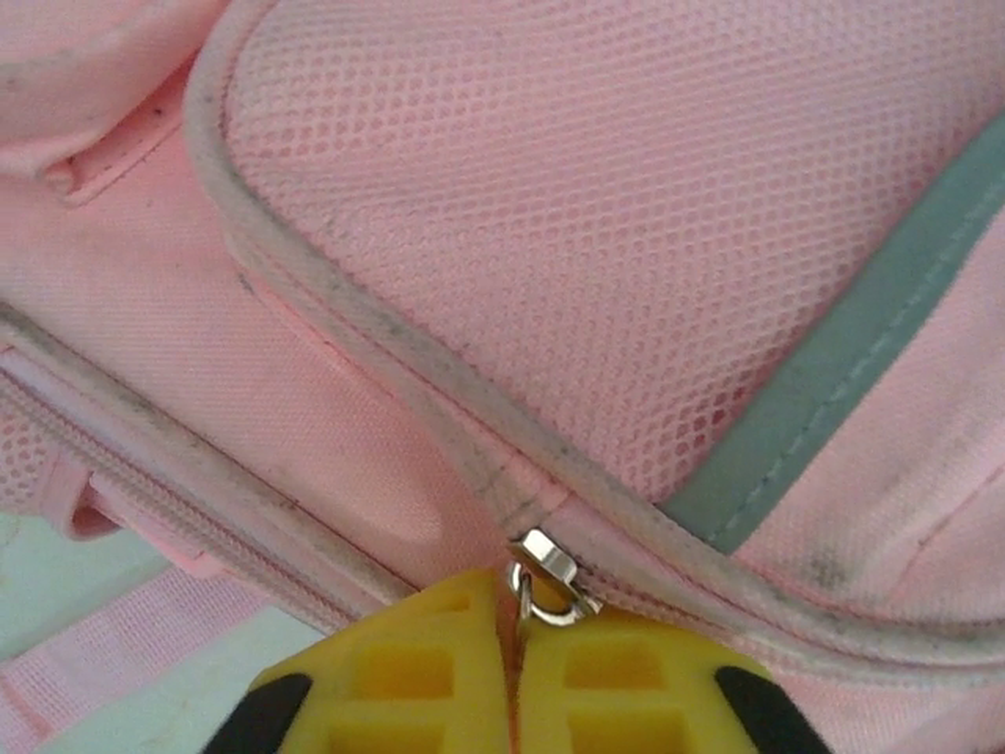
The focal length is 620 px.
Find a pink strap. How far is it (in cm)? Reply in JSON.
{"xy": [113, 652], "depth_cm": 18.3}
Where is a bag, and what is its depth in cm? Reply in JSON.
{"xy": [630, 281], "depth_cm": 7.6}
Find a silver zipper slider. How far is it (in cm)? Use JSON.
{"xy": [553, 569], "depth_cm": 7.6}
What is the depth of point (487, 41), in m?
0.082
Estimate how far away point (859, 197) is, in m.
0.079
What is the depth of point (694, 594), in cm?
7.3
